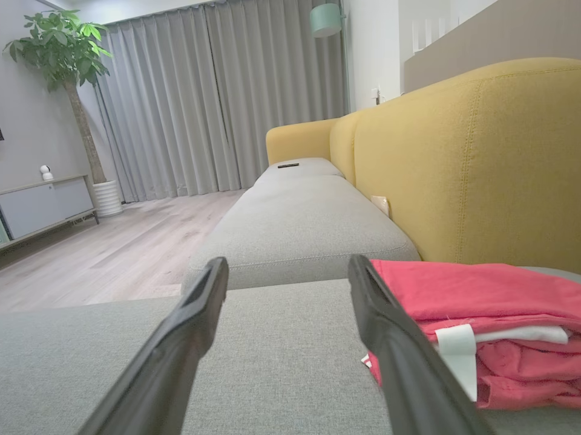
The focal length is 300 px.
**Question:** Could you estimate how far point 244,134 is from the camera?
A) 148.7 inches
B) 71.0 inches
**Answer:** A

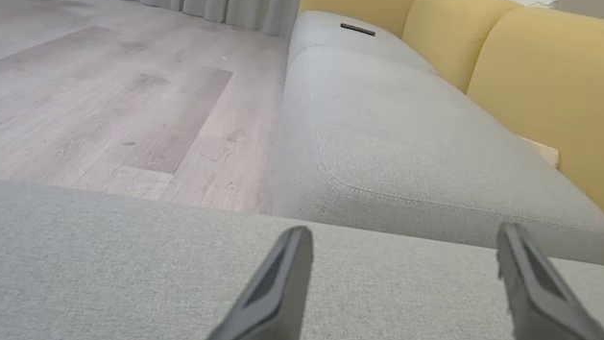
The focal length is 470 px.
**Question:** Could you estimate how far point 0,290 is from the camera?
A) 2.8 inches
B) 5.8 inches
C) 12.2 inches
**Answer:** C

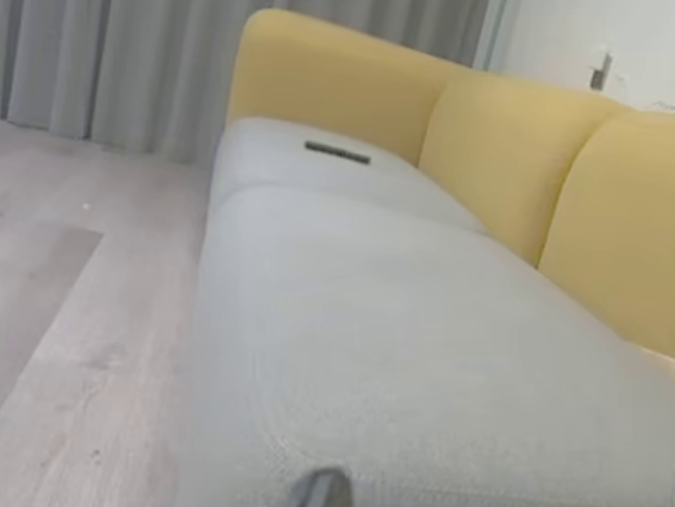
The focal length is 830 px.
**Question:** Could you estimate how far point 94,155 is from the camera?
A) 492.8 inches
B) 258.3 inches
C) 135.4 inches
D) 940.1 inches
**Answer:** C

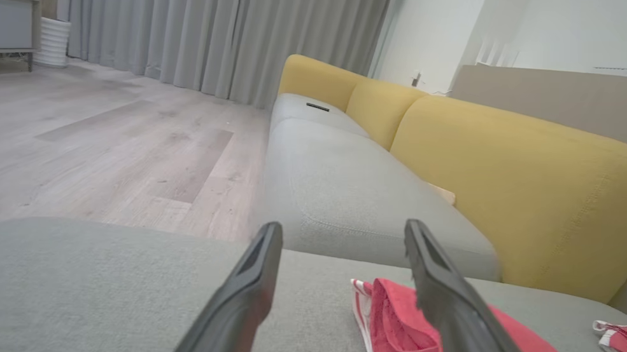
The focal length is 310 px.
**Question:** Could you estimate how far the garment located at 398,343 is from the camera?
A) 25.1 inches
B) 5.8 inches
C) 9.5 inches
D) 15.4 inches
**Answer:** C

